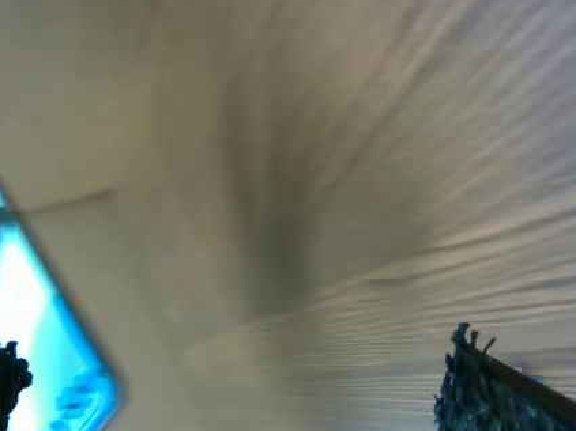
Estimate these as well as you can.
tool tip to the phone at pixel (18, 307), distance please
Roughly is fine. about 6 in
